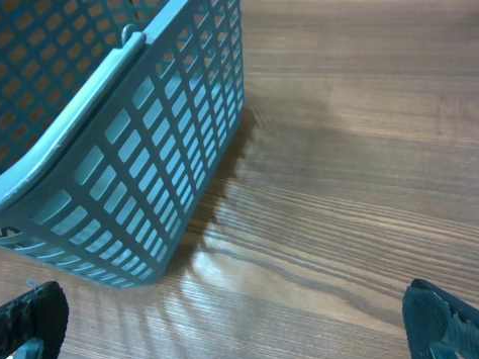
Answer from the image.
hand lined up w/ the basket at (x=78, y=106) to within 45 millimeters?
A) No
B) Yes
A
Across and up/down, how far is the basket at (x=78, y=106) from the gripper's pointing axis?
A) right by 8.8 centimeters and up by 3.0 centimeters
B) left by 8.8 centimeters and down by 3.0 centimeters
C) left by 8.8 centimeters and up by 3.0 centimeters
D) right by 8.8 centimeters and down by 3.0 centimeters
C
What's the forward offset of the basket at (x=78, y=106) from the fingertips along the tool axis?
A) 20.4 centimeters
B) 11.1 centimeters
B
